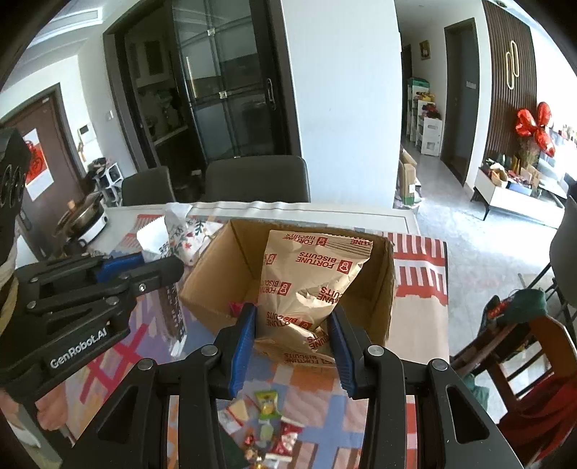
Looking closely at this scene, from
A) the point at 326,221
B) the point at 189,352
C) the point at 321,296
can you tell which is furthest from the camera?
the point at 326,221

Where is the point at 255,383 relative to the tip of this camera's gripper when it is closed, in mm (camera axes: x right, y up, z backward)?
(-55, -165, -157)

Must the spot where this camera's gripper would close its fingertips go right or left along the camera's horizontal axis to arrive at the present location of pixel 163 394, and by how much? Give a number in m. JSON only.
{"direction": "left", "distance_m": 0.049}

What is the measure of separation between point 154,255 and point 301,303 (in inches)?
4.16

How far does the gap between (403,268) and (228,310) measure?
343mm

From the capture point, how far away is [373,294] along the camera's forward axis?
0.327 m

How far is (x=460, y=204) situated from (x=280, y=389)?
93.27 inches

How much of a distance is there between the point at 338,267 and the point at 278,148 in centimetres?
147.9

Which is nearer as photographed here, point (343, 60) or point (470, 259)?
point (343, 60)

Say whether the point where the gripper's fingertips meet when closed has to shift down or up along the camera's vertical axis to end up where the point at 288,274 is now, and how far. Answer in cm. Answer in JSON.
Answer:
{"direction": "up", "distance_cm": 2.4}

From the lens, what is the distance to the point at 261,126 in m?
1.316

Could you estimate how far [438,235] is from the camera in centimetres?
149.4

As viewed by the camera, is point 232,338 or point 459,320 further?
point 459,320

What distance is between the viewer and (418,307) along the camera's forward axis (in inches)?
13.34

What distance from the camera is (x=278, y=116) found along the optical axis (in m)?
1.230

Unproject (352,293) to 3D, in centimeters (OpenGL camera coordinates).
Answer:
(9.9, -7.3, -35.2)

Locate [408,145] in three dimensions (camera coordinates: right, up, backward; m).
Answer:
(1.921, 1.702, -3.032)

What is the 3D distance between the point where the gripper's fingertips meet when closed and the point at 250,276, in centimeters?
29.3

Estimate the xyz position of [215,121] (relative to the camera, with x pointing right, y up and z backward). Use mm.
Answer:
(-545, 914, -1340)

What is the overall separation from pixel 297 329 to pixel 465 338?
4.464ft

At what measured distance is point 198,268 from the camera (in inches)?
10.61

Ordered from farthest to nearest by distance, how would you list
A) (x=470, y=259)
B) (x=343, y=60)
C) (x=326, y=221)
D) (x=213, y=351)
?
(x=470, y=259), (x=343, y=60), (x=326, y=221), (x=213, y=351)

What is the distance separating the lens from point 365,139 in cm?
112.6

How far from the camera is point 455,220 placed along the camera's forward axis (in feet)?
5.203

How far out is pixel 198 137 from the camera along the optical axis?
56.95 inches

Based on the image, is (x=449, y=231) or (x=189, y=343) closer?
(x=189, y=343)

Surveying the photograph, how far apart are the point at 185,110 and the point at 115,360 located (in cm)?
165.6
